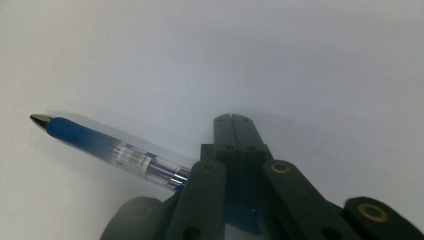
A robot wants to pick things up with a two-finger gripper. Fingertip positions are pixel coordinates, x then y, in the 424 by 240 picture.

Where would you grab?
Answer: [[83, 194], [136, 107]]

